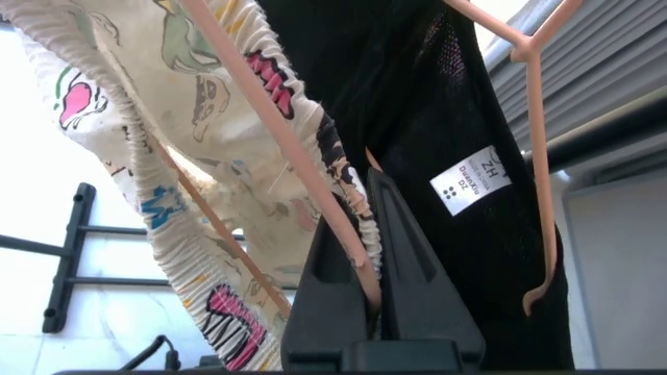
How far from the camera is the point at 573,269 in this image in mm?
1219

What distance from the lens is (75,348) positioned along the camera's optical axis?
2.762 ft

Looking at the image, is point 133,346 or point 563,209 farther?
point 563,209

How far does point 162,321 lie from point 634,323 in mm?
1422

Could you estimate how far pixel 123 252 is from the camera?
36.55 inches

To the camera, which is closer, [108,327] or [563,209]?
[108,327]

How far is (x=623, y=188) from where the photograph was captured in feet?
3.63

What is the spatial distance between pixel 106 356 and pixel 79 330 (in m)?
0.10

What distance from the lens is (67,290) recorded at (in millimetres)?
853

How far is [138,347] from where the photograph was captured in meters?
0.89

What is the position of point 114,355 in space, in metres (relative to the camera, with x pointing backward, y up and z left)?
(-0.862, -0.438, 0.560)

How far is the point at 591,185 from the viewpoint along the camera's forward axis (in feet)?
3.96

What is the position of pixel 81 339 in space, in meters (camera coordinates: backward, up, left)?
(-0.850, -0.389, 0.635)

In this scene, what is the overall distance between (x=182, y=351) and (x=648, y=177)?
149.3 centimetres

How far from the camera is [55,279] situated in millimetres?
845

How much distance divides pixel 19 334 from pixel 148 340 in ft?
0.95

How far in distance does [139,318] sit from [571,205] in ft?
4.92

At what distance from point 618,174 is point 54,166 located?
1.73 m

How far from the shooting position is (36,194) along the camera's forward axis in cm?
86.7

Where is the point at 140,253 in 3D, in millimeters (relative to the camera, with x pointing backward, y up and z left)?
(-940, -187, 534)

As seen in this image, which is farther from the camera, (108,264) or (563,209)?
(563,209)
